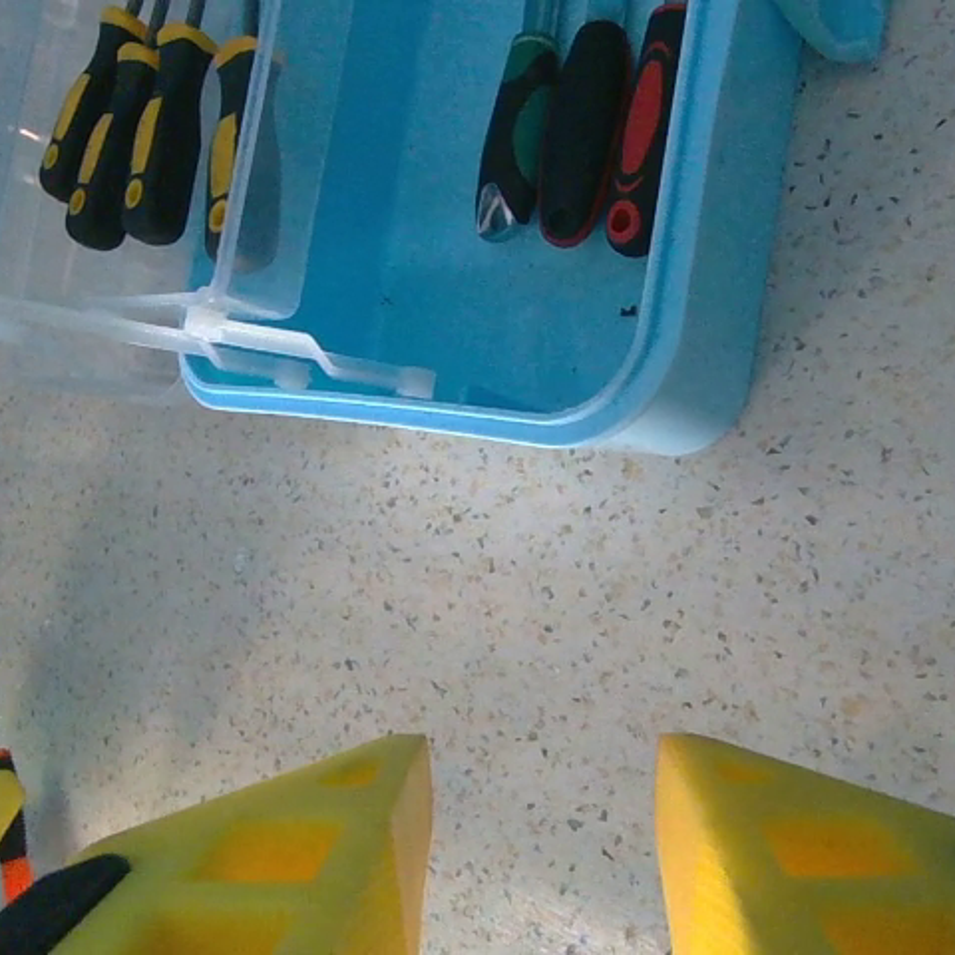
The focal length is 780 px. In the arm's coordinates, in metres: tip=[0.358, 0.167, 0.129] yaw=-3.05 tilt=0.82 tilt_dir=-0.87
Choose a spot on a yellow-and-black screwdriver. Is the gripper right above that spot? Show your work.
Yellow-and-black screwdriver: at (162, 164)
Going straight down, the gripper lands at: (791, 698)
Gap right in the picture ≈ -0.135 m
Gap up in the picture ≈ 0.145 m
Picture right, in the arm's axes = (cos(yaw), sin(yaw)) = (cos(-3.05), sin(-3.05)) = (-0.996, -0.091)
Picture up, in the arm's axes = (-sin(yaw), cos(yaw)) = (0.091, -0.996)
Move = gap right × picture right + gap up × picture up = -0.135 × (-0.996, -0.091) + 0.145 × (0.091, -0.996) = (0.148, -0.132) m
Goal = tip + move = (0.358, 0.167) + (0.148, -0.132) = (0.506, 0.035) m
Distance to move = √(0.148² + (-0.132)²) = 0.198 m
Lined up (within 0.02 m)? 0.198 ≥ 0.02, so no
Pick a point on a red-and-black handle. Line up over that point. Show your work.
Red-and-black handle: at (631, 219)
Going straight down, the gripper lands at: (791, 698)
Gap right in the picture ≈ -0.027 m
Gap up in the picture ≈ 0.125 m
Picture right, in the arm's axes = (cos(yaw), sin(yaw)) = (cos(-3.05), sin(-3.05)) = (-0.996, -0.091)
Picture up, in the arm's axes = (-sin(yaw), cos(yaw)) = (0.091, -0.996)
Move = gap right × picture right + gap up × picture up = -0.027 × (-0.996, -0.091) + 0.125 × (0.091, -0.996) = (0.038, -0.122) m
Goal = tip + move = (0.358, 0.167) + (0.038, -0.122) = (0.396, 0.045) m
Distance to move = √(0.038² + (-0.122)²) = 0.128 m
Lined up before moving (within 0.02 m)? 0.128 ≥ 0.02, so no
